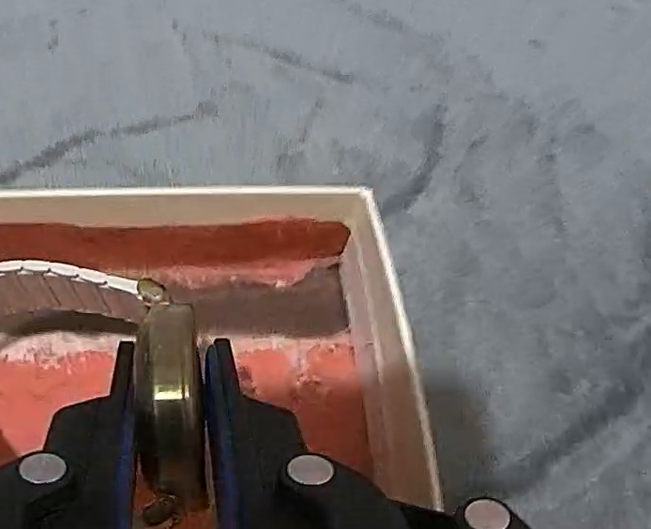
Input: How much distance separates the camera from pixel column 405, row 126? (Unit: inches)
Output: 8.6
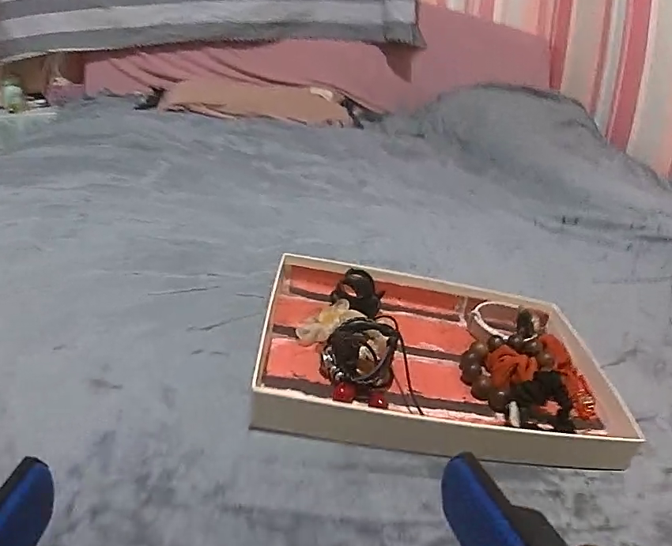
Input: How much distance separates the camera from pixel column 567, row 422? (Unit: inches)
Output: 14.9
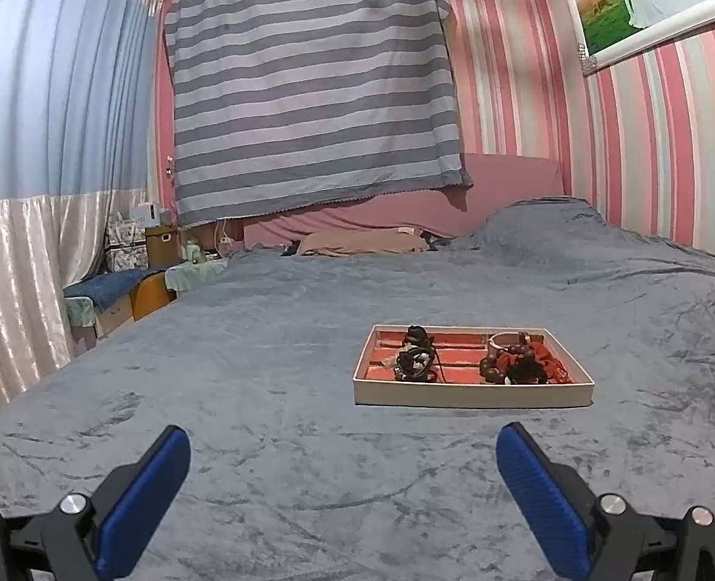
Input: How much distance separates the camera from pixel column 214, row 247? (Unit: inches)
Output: 89.4
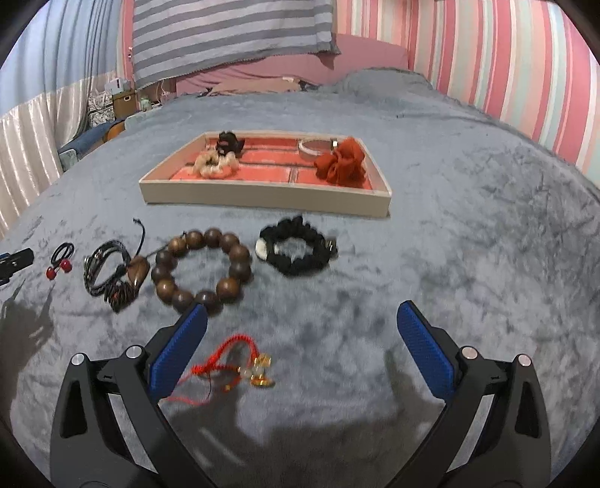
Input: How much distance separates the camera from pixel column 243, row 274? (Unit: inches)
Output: 7.2
